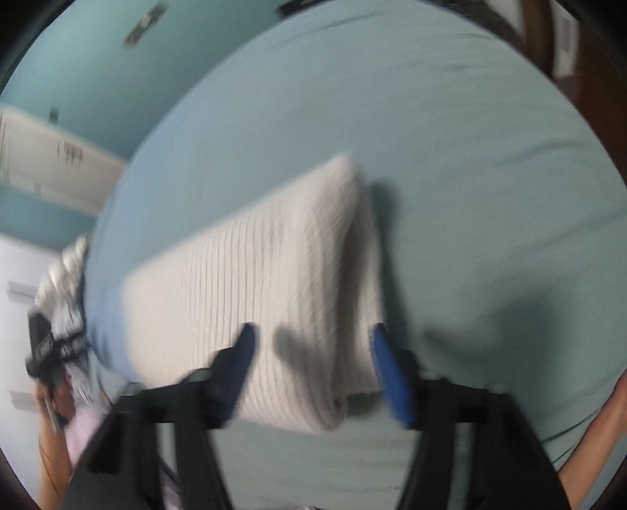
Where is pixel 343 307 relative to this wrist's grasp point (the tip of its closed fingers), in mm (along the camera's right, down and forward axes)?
(14, -14, 3)

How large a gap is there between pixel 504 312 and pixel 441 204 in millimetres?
79

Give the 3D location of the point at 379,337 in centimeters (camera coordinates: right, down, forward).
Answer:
(2.8, 3.0, 10.0)

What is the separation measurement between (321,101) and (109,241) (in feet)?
2.016

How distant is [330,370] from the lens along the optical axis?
0.118 meters

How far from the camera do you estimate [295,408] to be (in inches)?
4.42

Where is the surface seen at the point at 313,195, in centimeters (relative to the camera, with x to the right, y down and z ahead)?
(-0.1, -4.3, 13.8)

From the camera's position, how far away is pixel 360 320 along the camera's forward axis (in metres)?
0.130

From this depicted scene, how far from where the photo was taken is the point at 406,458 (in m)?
0.105

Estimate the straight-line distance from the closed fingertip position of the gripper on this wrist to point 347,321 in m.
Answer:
0.018

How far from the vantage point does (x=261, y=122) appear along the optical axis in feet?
0.833

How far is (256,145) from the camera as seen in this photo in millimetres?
242

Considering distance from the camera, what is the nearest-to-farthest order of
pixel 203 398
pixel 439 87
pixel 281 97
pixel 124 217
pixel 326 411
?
pixel 203 398
pixel 326 411
pixel 439 87
pixel 281 97
pixel 124 217

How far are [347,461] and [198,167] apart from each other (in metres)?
0.373

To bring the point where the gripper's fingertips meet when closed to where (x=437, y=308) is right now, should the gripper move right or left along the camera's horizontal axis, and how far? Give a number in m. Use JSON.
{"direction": "right", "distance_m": 0.069}

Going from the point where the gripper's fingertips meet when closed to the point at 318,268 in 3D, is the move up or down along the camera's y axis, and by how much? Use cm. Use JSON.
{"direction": "up", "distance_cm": 3.6}

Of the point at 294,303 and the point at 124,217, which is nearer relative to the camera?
the point at 294,303

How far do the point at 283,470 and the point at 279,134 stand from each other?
1.020ft

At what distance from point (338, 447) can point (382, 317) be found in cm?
9.1

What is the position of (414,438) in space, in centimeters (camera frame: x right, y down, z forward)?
(5.9, 10.1, 10.8)

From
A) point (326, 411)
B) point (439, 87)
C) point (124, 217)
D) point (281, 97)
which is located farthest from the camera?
point (124, 217)

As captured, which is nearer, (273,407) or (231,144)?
(273,407)

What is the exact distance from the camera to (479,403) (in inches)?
2.31

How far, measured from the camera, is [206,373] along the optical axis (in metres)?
0.076

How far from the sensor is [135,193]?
0.431 metres

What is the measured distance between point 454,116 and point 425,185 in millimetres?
82
